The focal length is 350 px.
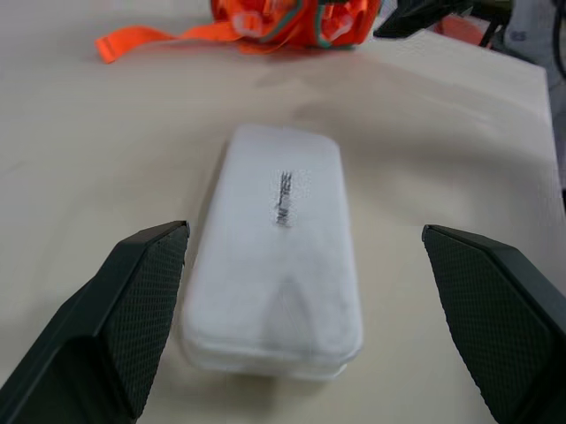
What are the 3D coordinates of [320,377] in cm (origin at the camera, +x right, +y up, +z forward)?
(1.6, -6.8, 14.4)

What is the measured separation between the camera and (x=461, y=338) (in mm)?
82

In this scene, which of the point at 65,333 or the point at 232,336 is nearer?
the point at 65,333

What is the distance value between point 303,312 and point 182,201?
4.48 inches

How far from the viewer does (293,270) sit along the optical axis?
0.149 metres

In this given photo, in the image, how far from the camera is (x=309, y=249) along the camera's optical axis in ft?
0.522

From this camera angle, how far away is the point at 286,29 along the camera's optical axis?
358 mm

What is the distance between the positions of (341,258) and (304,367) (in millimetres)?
50

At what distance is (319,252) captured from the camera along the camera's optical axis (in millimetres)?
159

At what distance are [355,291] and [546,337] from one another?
3.72 inches

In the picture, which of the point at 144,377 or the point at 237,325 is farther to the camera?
the point at 237,325

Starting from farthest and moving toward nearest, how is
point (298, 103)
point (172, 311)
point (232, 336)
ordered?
point (298, 103)
point (232, 336)
point (172, 311)

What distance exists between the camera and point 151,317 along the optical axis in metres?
0.075

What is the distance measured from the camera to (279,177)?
7.55 inches

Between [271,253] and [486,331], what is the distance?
0.096 meters

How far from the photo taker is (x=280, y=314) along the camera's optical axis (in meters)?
0.134

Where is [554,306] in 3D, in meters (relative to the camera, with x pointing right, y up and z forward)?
(0.048, -0.016, 0.060)

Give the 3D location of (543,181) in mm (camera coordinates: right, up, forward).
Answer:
(236, 29, 311)

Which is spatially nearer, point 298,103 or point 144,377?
point 144,377

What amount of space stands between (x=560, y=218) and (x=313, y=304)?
0.252 meters

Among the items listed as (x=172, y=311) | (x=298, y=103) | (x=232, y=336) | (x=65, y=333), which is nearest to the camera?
(x=65, y=333)

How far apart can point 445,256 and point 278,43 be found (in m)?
0.359

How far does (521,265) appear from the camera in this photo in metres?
0.070
